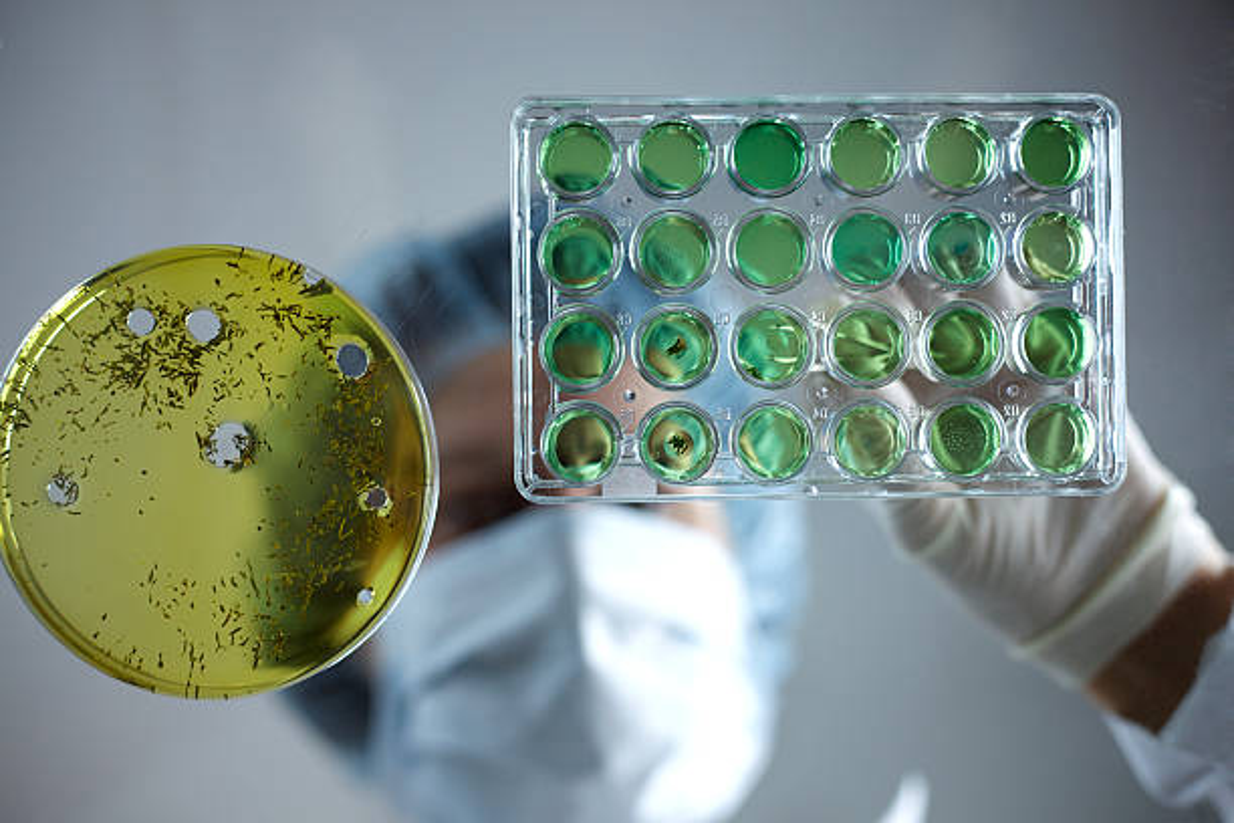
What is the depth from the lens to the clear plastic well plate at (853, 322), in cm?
42.0
